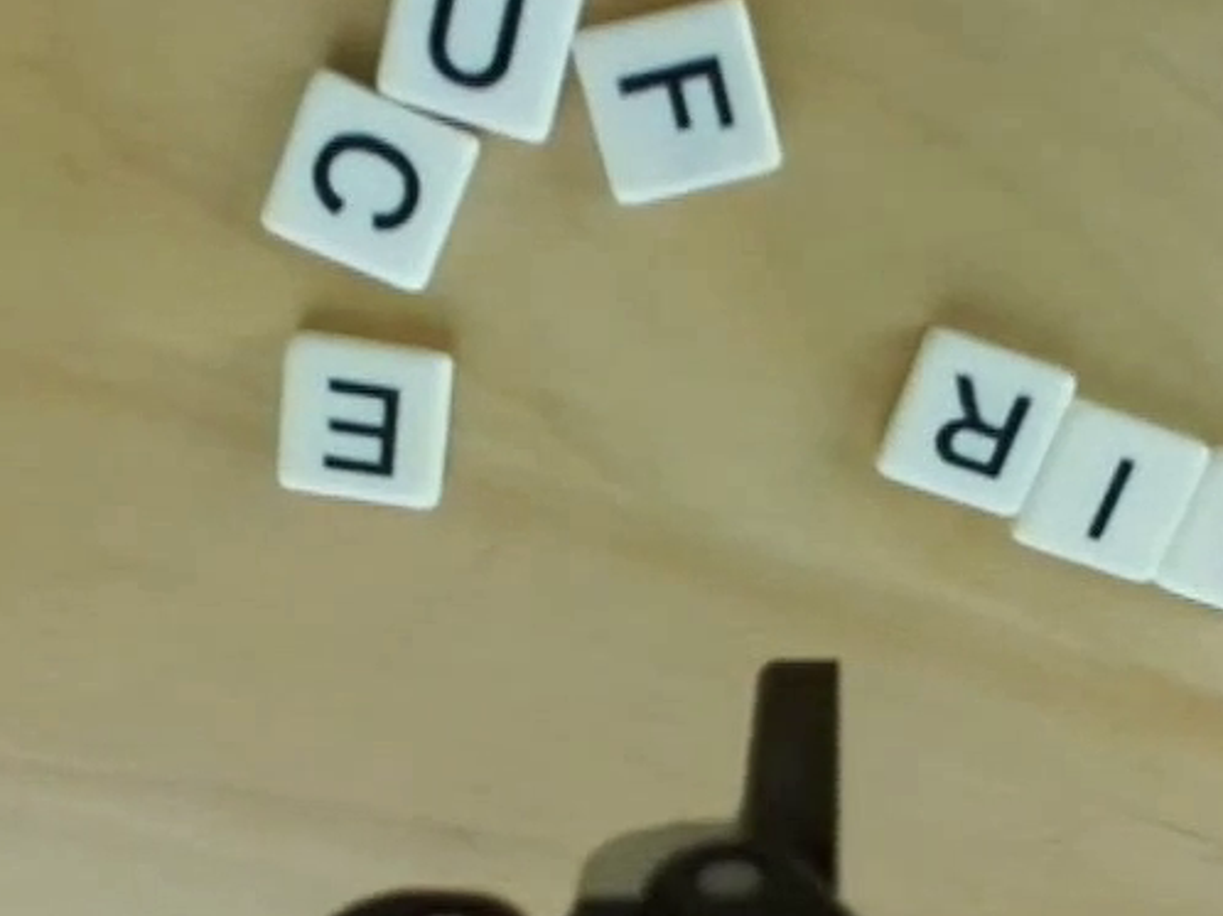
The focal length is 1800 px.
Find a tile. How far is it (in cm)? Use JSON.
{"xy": [676, 87], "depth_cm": 19.2}
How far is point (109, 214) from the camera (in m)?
0.20
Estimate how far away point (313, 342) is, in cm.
20.2
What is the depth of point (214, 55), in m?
0.19
